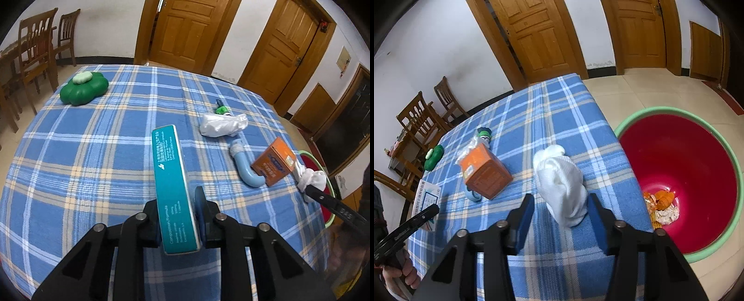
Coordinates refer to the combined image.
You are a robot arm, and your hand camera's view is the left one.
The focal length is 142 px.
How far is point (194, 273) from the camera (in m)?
0.096
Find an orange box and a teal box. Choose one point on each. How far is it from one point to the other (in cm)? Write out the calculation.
Orange box: at (274, 162), depth ≈ 15.7 cm
Teal box: at (175, 185), depth ≈ 8.7 cm
Difference across the image ≈ 12.3 cm
Depth difference = 15.7 - 8.7 = 7.0 cm
Straight-line distance = √(difference across the image² + depth difference²) = √(12.3² + 7.0²) = 14.2 cm
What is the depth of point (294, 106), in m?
1.635
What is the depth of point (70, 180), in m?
0.117
